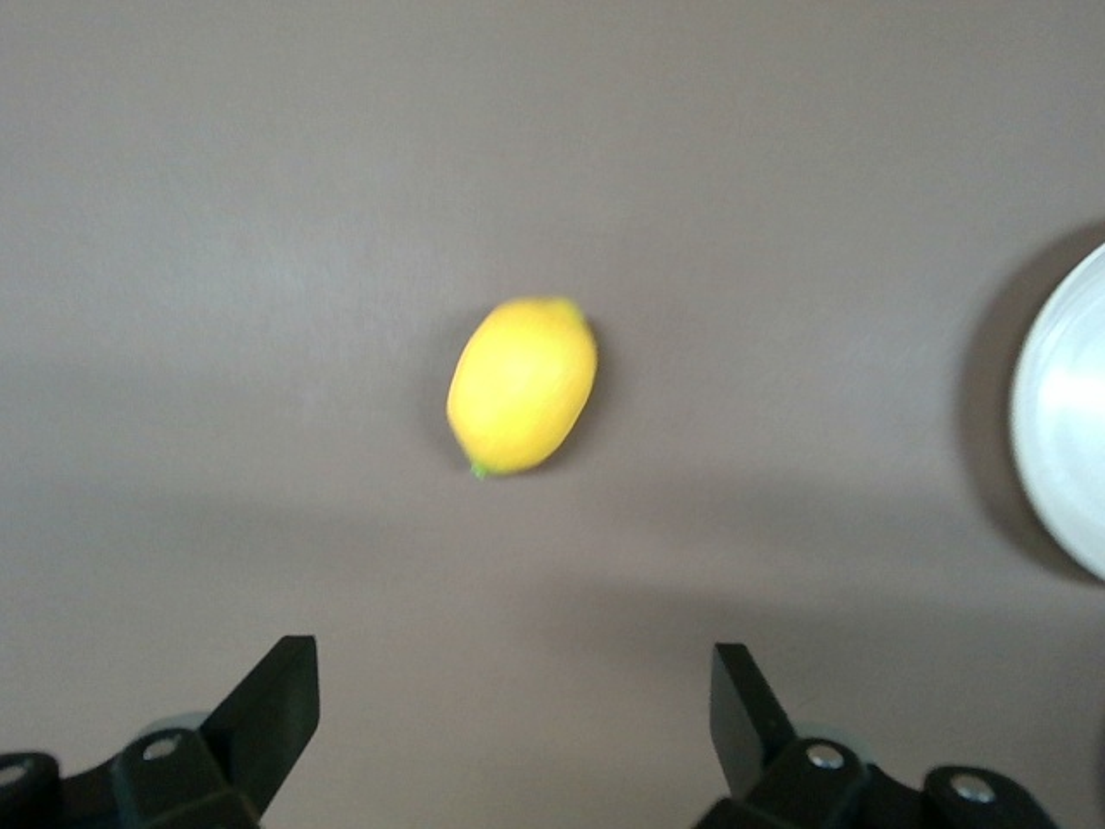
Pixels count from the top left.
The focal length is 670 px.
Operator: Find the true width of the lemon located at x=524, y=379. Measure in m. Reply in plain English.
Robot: I'd put it at 0.059 m.
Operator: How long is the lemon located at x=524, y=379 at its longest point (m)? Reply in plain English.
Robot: It measures roughly 0.093 m.
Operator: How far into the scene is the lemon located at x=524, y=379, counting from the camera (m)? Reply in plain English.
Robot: About 0.291 m.
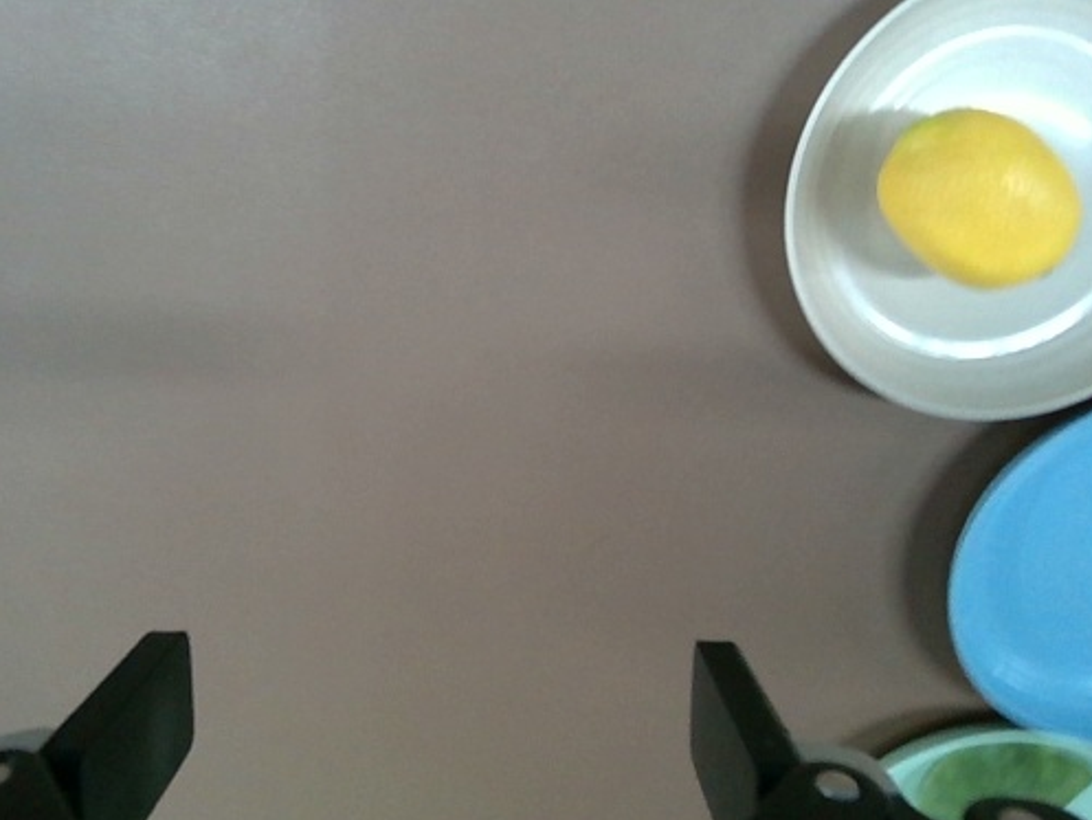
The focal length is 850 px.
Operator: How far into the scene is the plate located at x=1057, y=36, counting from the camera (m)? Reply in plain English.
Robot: About 0.351 m.
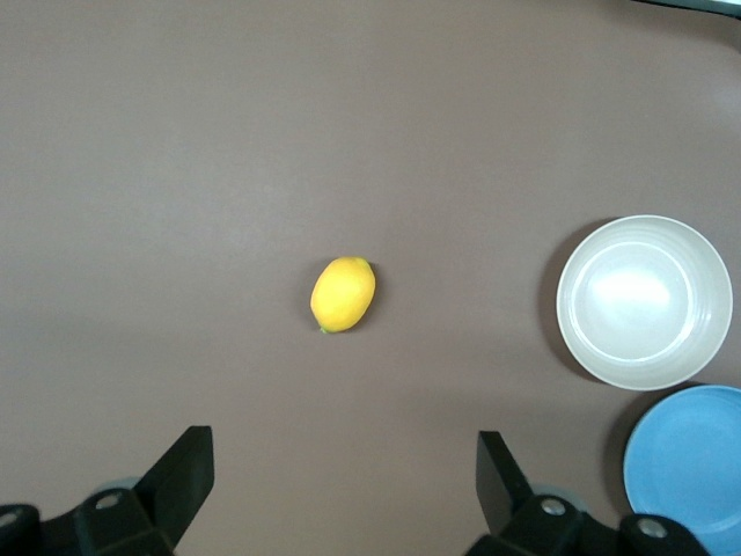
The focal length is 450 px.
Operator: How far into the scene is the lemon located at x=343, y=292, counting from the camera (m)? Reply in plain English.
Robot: About 0.465 m.
